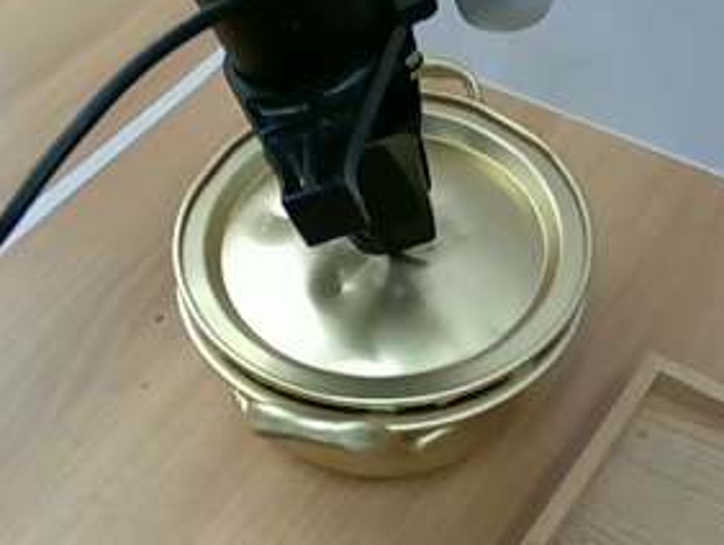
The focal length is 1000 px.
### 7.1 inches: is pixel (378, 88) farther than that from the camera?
Yes.

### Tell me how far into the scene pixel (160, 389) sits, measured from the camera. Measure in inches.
17.9

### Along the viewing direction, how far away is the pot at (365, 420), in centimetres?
34.8

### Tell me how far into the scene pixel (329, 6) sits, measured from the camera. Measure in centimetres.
30.6

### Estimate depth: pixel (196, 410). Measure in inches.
17.6

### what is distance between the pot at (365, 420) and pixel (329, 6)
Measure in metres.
0.137

